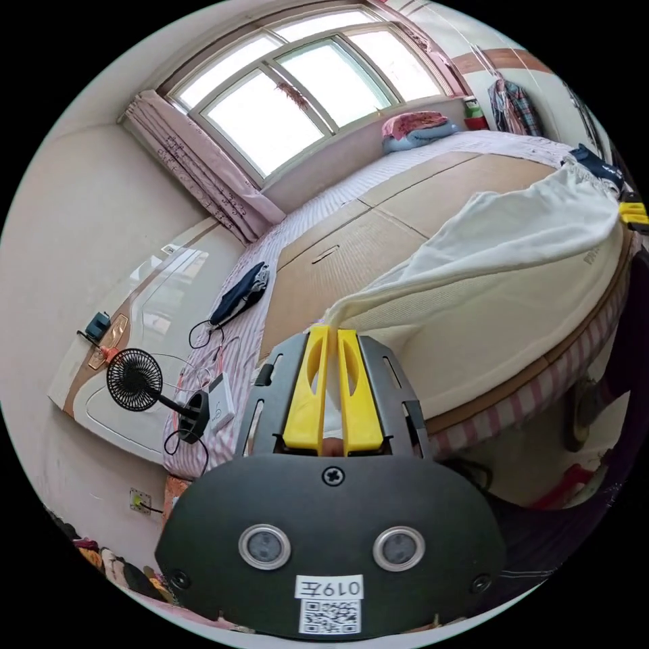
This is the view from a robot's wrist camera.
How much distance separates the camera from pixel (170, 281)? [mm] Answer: 1281mm or so.
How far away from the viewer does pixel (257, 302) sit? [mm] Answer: Its depth is about 1074mm.
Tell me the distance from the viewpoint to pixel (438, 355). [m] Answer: I'd estimate 0.306m.
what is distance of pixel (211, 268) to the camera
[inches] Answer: 70.6in.
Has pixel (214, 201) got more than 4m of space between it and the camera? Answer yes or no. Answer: no
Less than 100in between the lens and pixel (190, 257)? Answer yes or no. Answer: yes
